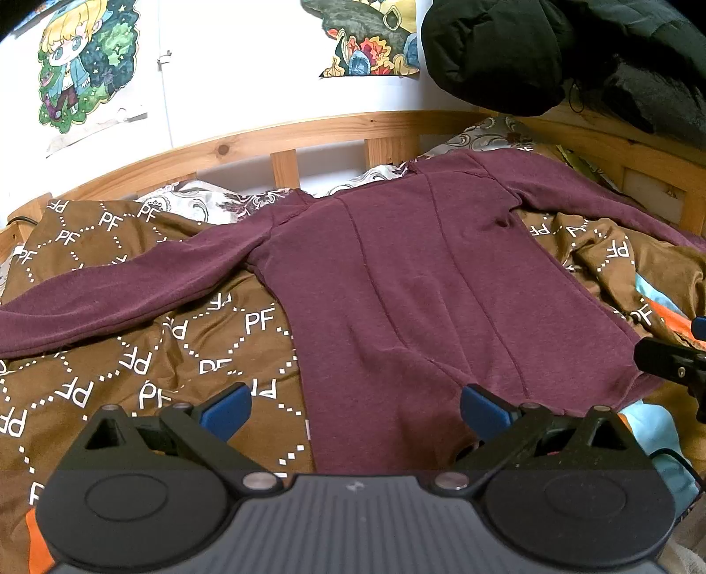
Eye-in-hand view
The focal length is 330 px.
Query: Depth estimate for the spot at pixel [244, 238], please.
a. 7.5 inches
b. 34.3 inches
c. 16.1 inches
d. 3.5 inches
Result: c
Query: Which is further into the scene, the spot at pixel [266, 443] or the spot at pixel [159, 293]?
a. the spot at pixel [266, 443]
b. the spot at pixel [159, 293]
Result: b
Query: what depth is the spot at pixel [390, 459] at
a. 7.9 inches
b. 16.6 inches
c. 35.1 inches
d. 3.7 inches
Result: a
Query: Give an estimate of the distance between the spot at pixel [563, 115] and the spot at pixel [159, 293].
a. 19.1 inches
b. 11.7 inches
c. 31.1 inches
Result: c
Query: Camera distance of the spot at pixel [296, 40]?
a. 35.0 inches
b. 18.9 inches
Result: b
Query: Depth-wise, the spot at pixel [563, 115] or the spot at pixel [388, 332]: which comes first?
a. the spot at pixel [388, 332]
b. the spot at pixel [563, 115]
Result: a
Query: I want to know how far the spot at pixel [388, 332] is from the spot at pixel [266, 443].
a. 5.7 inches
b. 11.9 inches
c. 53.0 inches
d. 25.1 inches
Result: a
